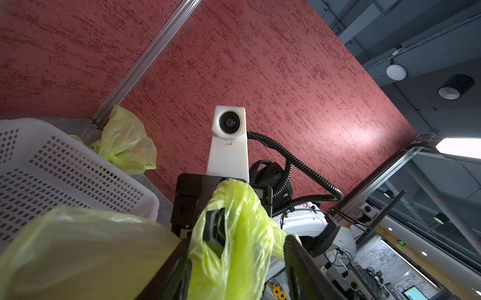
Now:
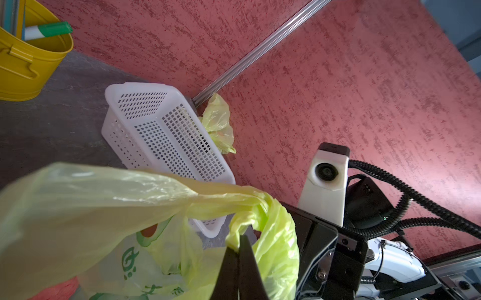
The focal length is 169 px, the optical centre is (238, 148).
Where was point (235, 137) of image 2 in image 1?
[158, 147]
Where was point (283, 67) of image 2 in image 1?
[187, 61]
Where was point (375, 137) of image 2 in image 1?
[285, 112]
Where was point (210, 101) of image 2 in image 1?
[111, 116]
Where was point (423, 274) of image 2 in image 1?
[326, 223]
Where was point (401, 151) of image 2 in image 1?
[307, 118]
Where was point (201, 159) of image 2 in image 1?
[107, 192]
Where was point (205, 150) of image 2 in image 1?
[109, 180]
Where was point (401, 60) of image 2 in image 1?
[288, 37]
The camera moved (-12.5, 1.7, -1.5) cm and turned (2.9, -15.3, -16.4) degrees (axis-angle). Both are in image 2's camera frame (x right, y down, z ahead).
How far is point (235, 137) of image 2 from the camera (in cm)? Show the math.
Same point in image 1: (158, 147)
Lens distortion: small
With the camera's turn undone = (158, 147) rotated by (-2.9, 15.3, 16.4) degrees = (210, 141)
Parallax in x = 210 − 235 = -25 px
Pixels from centre = 210 − 238 = -28 px
Depth = (focal length × move right − pixels from centre × move ahead) / parallax = (169 × (-12.5) − (-28) × (-1.5)) / (-25) = (-2112.5 − 42) / (-25) = -2154.5 / (-25) = 86.2 cm
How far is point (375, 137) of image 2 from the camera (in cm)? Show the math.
Same point in image 1: (285, 112)
Lens distortion: small
With the camera's turn undone = (285, 112) rotated by (-2.9, 15.3, 16.4) degrees = (346, 140)
Parallax in x = 346 − 375 = -29 px
Pixels from centre = 346 − 238 = 108 px
Depth = (focal length × move right − pixels from centre × move ahead) / parallax = (169 × (-12.5) − 108 × (-1.5)) / (-29) = (-2112.5 − (-162)) / (-29) = -1950.5 / (-29) = 67.3 cm
